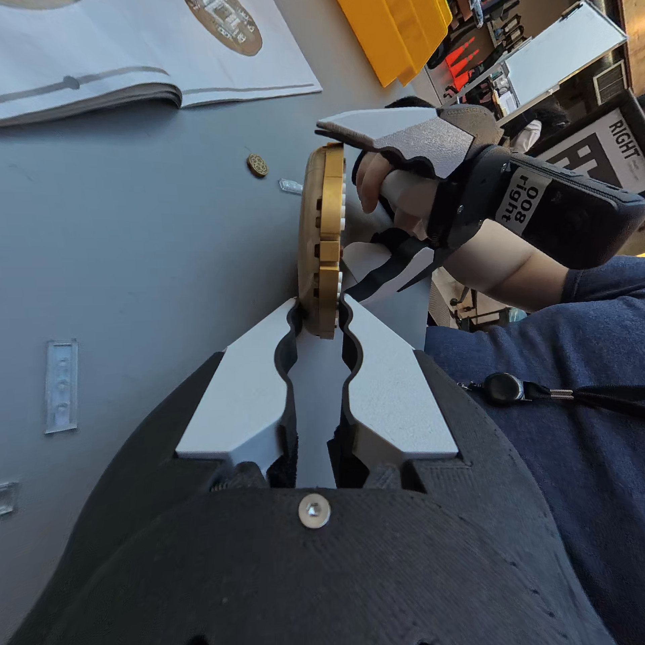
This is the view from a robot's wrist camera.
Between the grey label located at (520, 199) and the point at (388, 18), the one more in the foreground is the grey label located at (520, 199).
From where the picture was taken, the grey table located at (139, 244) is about 12.6 centimetres away.
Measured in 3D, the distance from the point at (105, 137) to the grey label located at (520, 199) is 25.2 centimetres.
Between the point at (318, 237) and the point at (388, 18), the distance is 48.1 centimetres.
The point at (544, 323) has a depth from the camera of 31.1 centimetres.
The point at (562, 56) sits 205.4 centimetres from the camera.
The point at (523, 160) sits 19.3 centimetres from the camera.
